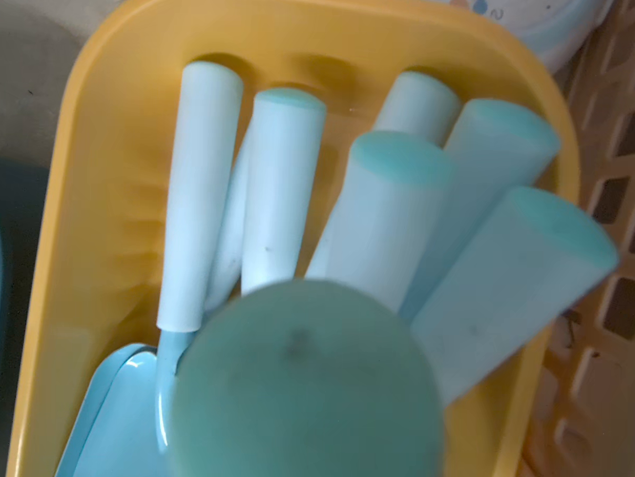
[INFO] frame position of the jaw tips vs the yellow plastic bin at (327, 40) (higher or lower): lower
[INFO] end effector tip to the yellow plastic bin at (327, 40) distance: 11.4 cm
